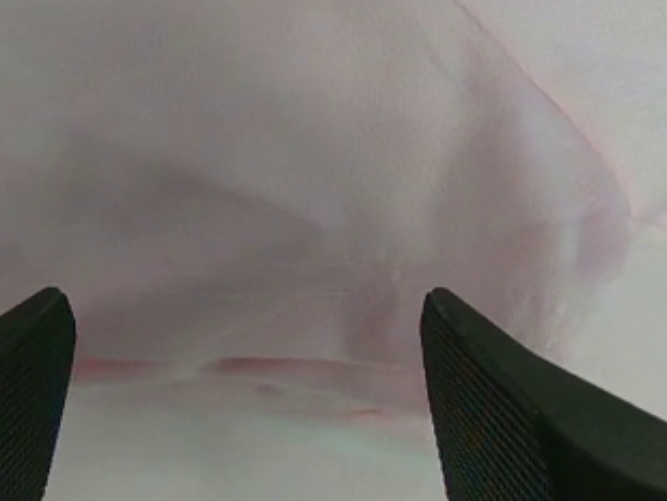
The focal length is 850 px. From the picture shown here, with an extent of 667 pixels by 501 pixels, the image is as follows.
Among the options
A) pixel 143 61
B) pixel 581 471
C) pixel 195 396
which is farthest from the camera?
pixel 195 396

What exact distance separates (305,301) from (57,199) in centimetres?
5.6

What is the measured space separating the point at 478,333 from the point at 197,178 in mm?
71

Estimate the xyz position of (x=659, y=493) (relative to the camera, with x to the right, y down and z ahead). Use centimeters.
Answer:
(2.4, 1.8, 6.4)

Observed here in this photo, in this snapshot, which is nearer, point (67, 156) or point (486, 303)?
point (67, 156)

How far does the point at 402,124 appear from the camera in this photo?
17.4 centimetres

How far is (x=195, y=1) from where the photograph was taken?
0.512 feet

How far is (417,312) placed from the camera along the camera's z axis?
0.189 metres

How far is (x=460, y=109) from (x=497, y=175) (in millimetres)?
17

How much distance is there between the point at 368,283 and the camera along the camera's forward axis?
0.604 feet

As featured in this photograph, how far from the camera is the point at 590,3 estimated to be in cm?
17.4

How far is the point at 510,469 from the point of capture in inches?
3.87

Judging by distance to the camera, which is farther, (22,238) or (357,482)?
(357,482)

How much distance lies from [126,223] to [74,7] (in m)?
0.043

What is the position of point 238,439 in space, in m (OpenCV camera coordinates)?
(-0.021, 0.042, 0.190)

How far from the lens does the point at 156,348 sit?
178 millimetres

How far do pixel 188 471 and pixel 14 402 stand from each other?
0.080m

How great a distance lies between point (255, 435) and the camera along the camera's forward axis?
19.0 cm

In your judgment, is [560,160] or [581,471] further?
[560,160]

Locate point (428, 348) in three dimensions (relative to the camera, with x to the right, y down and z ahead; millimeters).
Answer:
(17, 17, 152)

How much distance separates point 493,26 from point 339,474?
10.5 cm

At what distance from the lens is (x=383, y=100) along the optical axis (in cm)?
17.1

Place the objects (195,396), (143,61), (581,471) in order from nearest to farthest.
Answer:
1. (581,471)
2. (143,61)
3. (195,396)
